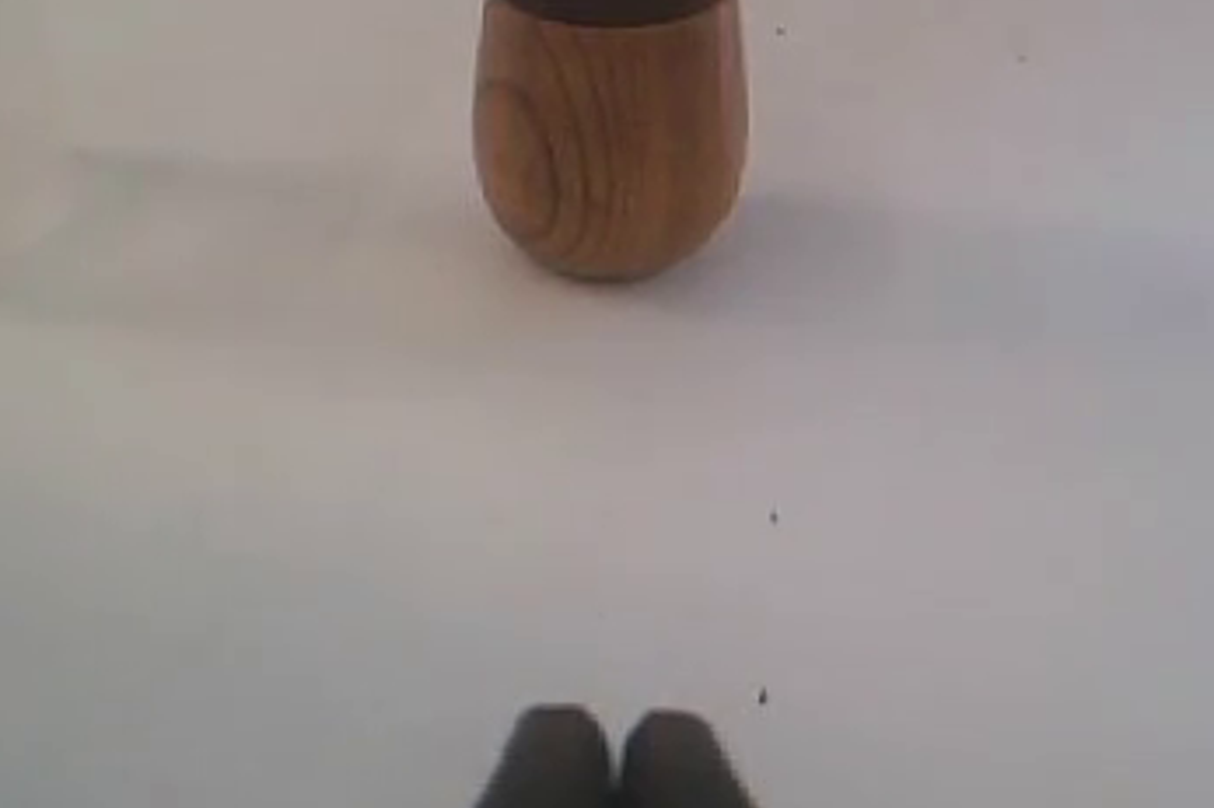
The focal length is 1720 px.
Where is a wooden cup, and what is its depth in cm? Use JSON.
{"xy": [603, 106], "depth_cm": 47.3}
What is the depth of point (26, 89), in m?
0.508
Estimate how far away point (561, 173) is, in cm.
48.4
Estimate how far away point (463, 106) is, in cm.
61.0
